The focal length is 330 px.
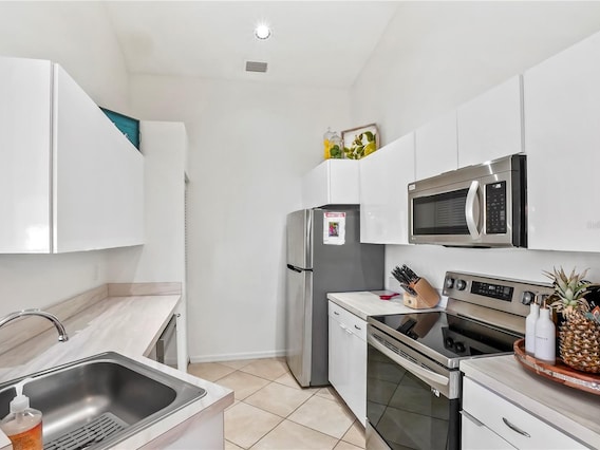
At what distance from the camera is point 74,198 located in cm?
130

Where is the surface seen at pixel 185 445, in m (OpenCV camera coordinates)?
(-0.32, 0.61, 0.92)

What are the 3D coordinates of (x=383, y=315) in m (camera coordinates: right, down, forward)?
(0.51, 0.55, 2.07)

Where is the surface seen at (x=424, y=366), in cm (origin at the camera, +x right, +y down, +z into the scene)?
(54, 62, 149)

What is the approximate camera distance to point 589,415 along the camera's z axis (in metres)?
0.93

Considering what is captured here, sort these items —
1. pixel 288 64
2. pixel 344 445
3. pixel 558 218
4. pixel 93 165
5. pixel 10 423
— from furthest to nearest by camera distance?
pixel 288 64 > pixel 344 445 > pixel 93 165 > pixel 558 218 > pixel 10 423

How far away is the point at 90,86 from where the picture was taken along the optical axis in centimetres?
222

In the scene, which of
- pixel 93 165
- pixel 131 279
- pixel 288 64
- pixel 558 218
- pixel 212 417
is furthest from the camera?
pixel 288 64

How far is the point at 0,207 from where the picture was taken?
3.66 feet

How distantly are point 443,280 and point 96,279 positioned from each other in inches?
99.2

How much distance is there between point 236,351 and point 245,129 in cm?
238

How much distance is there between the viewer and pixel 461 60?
2161mm

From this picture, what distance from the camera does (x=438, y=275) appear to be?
7.63ft

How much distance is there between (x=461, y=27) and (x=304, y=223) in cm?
172

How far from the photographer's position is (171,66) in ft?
10.9

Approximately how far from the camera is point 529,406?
1026 millimetres

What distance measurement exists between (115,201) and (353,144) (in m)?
2.13

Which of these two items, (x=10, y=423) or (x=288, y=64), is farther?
(x=288, y=64)

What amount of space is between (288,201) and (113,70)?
6.60 ft

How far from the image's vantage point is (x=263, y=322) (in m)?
3.60

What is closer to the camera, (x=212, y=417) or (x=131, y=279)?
(x=212, y=417)

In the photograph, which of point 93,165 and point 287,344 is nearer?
point 93,165

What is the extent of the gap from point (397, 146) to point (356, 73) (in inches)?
69.1
